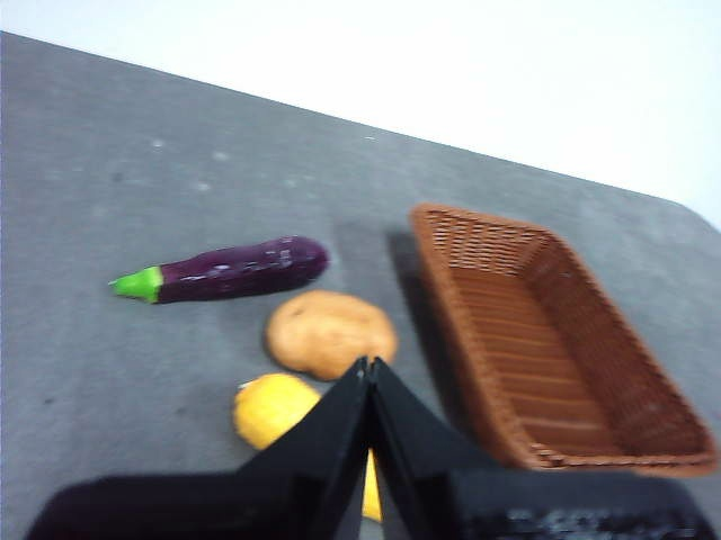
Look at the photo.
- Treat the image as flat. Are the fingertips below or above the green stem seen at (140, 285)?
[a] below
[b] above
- [a]
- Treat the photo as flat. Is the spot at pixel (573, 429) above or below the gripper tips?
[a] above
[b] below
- [b]
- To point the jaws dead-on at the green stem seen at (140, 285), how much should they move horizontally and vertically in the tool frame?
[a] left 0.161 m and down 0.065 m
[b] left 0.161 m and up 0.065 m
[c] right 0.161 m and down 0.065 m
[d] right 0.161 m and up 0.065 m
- [a]
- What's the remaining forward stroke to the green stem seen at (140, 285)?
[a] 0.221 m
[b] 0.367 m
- [a]
